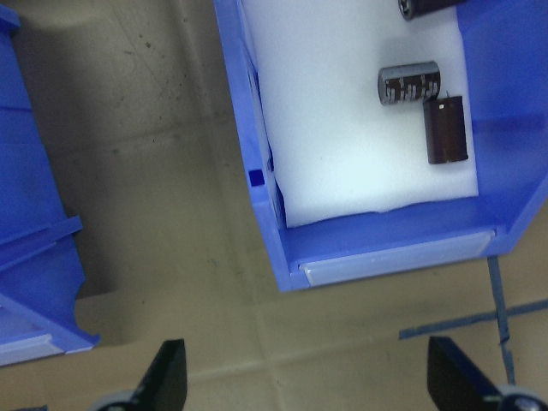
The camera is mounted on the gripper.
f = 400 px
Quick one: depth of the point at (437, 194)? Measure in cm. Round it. 37 centimeters from the camera.
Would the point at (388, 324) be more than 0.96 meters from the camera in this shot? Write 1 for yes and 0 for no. 0
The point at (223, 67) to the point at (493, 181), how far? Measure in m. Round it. 0.26 meters
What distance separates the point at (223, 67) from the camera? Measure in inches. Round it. Roughly 14 inches.
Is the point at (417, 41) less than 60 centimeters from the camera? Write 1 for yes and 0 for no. 1
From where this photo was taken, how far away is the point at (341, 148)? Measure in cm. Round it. Around 36 centimeters.
